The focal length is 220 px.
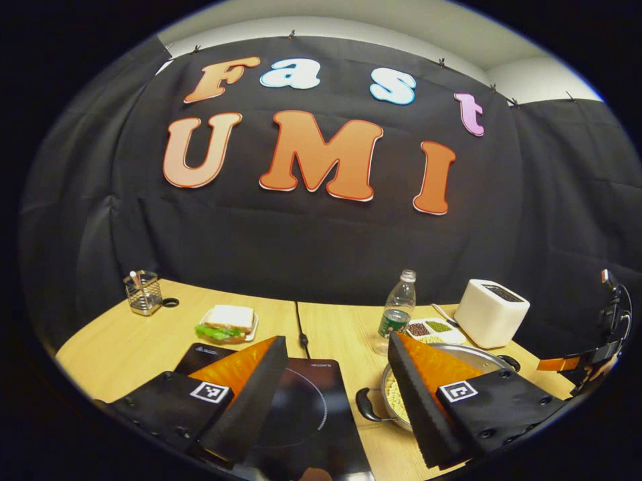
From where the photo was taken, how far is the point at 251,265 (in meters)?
0.682

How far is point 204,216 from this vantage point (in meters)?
0.646

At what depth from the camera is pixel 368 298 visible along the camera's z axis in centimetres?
72.9

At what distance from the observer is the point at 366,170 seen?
2.086 feet

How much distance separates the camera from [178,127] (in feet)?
1.911

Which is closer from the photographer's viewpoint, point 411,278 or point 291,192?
point 411,278

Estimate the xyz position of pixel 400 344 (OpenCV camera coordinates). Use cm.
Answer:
(5.2, 7.9, 12.0)

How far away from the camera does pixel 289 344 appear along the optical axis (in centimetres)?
42.1

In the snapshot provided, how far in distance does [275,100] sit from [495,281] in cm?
125.2

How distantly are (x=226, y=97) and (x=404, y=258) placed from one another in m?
0.959

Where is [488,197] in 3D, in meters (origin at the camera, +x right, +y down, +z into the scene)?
(0.698, -0.211, 0.678)

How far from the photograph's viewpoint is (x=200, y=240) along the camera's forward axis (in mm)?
660

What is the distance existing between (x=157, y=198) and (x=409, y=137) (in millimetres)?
965

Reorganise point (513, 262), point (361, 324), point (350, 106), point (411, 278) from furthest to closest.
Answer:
1. point (513, 262)
2. point (350, 106)
3. point (361, 324)
4. point (411, 278)

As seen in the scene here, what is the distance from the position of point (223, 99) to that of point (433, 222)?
0.946 metres

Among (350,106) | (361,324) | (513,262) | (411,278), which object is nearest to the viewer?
(411,278)

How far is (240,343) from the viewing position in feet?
1.303

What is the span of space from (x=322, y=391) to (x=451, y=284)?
0.726 meters

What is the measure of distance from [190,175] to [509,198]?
132.4 centimetres

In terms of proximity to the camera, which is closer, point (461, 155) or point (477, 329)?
point (477, 329)

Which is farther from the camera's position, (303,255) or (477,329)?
(303,255)

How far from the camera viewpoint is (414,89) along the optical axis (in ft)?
1.916

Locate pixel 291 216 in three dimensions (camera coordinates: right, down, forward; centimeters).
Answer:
(-9.3, -8.4, 65.9)
